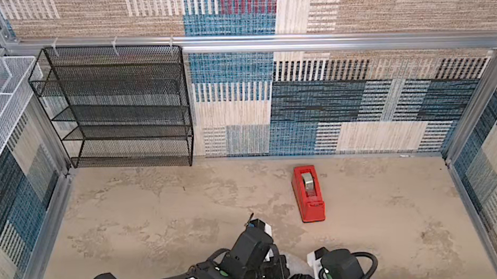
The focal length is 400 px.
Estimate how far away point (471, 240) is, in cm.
105.0
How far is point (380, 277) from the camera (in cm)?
98.4
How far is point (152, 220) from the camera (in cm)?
110.5
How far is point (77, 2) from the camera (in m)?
0.89
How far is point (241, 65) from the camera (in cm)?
103.0
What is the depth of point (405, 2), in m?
0.91
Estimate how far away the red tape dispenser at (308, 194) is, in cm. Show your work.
Physical span ≈ 16.5 cm
Edge pixels: (301, 164), (316, 223)
Apparent span = √((316 - 301)² + (223 - 164)²) = 61 px
Distance from the camera = focal length · physical span / apparent span = 400 · 16.5 / 61 = 108.2 cm
